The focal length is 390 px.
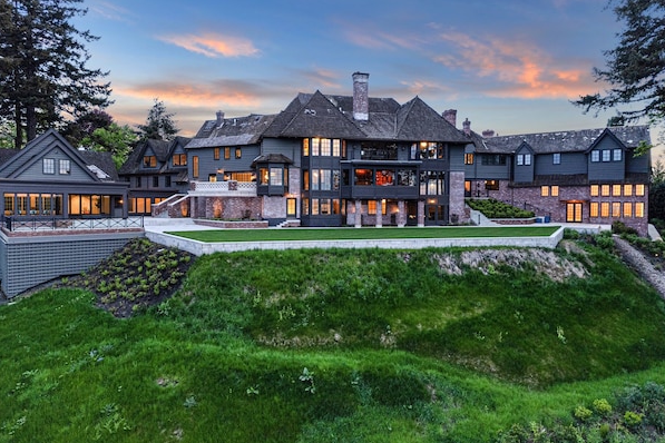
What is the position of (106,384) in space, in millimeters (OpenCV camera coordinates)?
(-6460, 4656, 11389)

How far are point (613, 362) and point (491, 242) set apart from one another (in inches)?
303

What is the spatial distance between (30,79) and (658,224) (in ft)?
189

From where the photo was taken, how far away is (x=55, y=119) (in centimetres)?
3851

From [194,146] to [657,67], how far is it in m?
36.8

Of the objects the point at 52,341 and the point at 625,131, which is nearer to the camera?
the point at 52,341

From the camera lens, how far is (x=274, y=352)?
12.9 metres

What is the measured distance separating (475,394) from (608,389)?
16.2ft

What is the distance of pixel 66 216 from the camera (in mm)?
27523

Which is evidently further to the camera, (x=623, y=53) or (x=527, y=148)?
(x=527, y=148)

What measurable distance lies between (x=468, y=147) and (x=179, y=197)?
1177 inches

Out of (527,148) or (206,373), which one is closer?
(206,373)

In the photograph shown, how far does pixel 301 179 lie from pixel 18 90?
83.9 ft

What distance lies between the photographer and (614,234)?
2867 centimetres

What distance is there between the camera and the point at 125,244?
75.5ft

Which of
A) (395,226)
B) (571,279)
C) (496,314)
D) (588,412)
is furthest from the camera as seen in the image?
(395,226)

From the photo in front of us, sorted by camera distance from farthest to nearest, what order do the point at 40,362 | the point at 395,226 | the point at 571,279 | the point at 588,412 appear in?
the point at 395,226
the point at 571,279
the point at 40,362
the point at 588,412

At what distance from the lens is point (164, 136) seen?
208 feet

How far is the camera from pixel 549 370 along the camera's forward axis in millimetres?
13859

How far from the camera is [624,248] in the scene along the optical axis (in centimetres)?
2560

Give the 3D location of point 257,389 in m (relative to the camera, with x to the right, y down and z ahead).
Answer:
(-2.07, 4.65, 11.05)

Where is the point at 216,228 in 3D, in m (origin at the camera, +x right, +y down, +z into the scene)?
(-8.37, 0.51, 28.57)

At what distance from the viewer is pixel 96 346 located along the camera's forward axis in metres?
13.6
